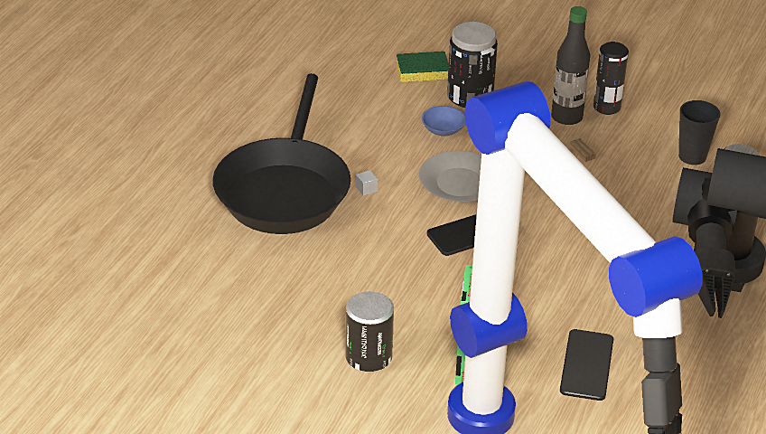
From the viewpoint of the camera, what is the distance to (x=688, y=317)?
9.147 feet

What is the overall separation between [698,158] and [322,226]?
70.0 centimetres

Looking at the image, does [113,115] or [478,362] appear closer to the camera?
[478,362]

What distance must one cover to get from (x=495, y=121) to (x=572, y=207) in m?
0.154

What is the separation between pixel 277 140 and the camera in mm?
3066

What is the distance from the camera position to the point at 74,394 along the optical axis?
2622mm

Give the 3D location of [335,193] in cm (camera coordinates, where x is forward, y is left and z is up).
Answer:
(301.1, 8.3, 4.2)

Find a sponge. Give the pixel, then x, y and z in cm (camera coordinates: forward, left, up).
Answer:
[422,66], at (328.8, -7.5, 28.9)

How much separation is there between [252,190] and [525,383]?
649 millimetres

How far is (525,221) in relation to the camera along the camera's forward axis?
9.744 ft

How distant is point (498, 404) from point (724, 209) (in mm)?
494

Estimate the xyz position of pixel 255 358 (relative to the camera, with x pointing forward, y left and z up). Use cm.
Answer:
(269.3, 20.1, -22.2)

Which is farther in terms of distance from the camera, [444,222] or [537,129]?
[444,222]

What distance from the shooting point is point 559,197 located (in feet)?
7.077

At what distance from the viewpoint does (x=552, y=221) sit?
9.756ft

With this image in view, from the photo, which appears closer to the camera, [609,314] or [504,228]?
[504,228]

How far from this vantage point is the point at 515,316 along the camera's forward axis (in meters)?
2.458

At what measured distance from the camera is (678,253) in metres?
2.074

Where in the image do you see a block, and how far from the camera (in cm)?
[366,183], 300.1 cm
